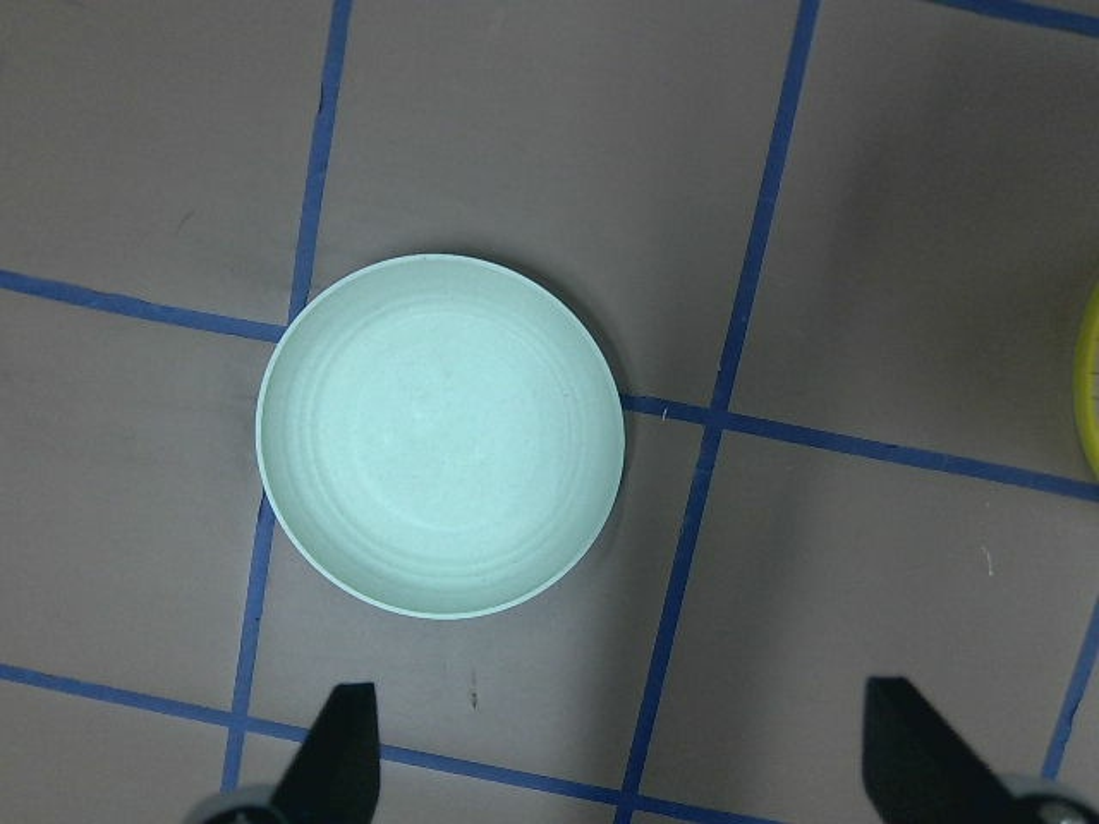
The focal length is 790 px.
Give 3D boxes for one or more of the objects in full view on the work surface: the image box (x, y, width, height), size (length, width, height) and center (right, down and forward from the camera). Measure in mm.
- light green plate: [256, 254, 369, 364]; [194, 194, 25]; [-58, 15, 443] mm

